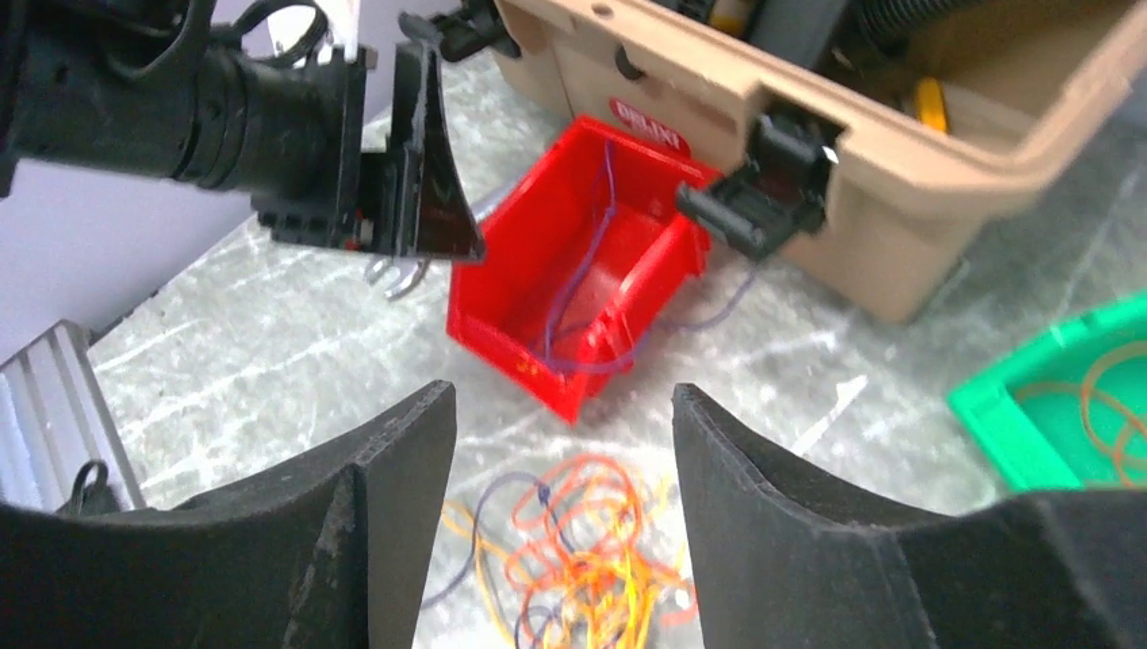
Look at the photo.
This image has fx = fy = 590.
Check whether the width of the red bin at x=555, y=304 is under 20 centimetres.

yes

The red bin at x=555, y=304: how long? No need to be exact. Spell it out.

eighteen centimetres

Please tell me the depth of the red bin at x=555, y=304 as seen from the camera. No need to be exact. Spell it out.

forty-four centimetres

